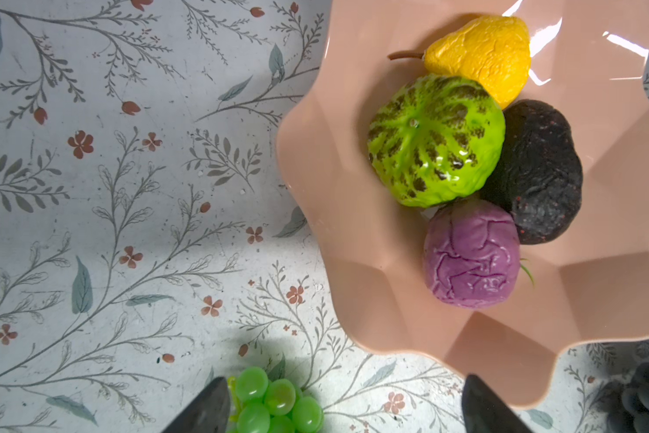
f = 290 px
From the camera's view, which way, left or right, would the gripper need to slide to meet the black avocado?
Right
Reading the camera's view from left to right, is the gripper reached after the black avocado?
No
